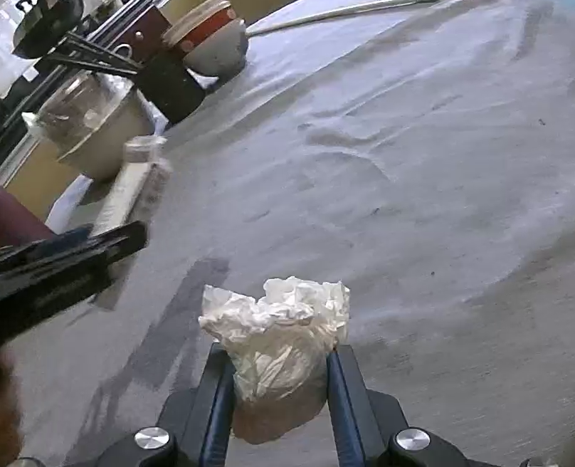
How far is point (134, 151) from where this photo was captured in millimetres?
292

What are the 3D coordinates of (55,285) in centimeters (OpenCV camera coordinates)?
(-10.7, 2.4, 18.2)

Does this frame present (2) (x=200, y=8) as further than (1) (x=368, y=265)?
Yes

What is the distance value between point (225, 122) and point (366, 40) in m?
0.196

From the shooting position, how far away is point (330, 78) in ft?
1.465

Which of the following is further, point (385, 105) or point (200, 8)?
point (200, 8)

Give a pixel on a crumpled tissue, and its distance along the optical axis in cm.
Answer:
(278, 354), 11.5 cm

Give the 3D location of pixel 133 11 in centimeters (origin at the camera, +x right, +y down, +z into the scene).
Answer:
(-46.0, -67.2, 114.3)

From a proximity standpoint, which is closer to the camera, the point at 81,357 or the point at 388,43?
the point at 81,357

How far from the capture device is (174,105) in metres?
0.618

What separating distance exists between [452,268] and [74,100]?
1.846 ft

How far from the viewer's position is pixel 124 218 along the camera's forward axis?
0.275 m

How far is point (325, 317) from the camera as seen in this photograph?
123mm

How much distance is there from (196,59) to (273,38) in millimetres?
133

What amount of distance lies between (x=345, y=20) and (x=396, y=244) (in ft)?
1.351

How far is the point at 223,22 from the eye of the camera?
0.577 m

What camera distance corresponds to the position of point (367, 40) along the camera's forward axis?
46.3 centimetres

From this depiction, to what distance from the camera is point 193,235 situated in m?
0.396
